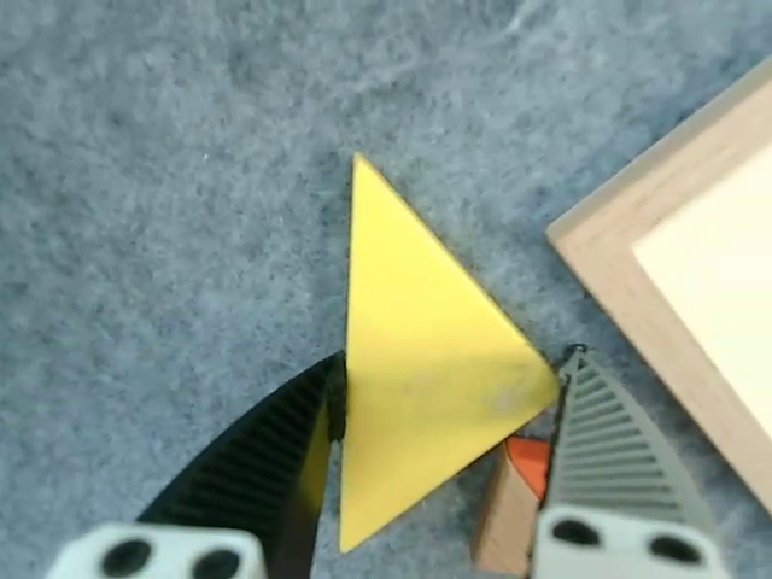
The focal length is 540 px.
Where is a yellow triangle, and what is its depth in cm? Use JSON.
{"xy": [446, 379], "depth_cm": 11.7}
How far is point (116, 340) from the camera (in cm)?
12.5
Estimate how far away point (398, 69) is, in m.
0.100
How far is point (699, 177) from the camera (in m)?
0.098
